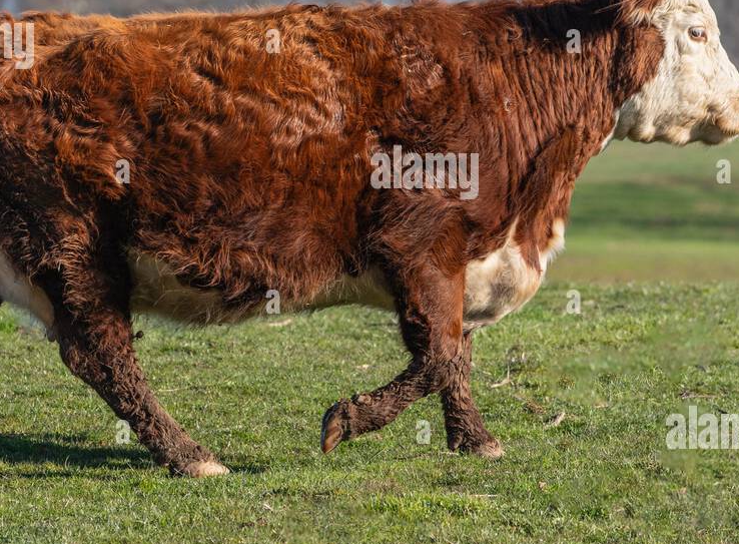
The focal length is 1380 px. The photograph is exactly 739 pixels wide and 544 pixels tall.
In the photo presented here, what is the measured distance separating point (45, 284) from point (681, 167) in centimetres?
6453

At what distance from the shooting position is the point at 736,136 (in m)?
9.43

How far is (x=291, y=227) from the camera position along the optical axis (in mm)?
7821

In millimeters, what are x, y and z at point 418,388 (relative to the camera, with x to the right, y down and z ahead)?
(280, 666, 7979)

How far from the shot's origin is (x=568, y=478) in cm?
795

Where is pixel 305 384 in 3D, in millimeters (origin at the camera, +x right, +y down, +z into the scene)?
(-471, 833, 10371)

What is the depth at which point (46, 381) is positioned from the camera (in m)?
10.6

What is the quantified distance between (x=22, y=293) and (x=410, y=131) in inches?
94.4

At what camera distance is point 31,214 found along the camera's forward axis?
7734 mm

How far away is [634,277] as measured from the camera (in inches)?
1030

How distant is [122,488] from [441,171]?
2.53 meters

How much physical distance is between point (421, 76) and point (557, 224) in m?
1.37

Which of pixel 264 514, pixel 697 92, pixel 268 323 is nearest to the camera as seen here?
pixel 264 514

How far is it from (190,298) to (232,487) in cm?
112

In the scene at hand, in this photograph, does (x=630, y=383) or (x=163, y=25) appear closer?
(x=163, y=25)

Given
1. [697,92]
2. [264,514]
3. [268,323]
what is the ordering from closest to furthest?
1. [264,514]
2. [697,92]
3. [268,323]

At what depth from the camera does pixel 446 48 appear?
826cm

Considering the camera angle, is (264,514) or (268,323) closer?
(264,514)

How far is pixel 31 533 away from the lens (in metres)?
7.07

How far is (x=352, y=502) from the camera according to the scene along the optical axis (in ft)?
24.5

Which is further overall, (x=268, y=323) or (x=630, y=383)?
(x=268, y=323)

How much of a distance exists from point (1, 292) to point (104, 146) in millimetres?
1140

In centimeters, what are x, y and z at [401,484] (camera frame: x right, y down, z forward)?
(18, 118, 778)
